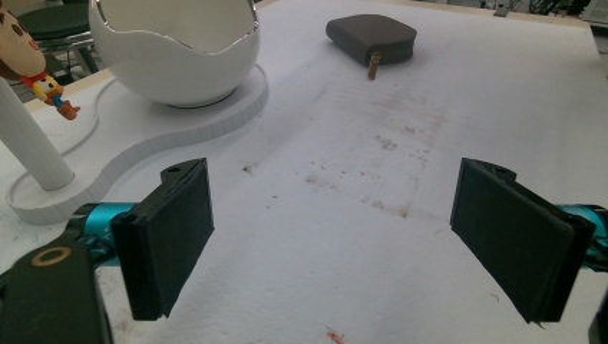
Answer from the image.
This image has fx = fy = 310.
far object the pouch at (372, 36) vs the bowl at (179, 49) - The pouch
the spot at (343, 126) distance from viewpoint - 28cm
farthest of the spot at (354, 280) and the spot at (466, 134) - The spot at (466, 134)
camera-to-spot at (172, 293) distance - 8cm
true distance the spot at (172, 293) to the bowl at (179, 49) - 20cm
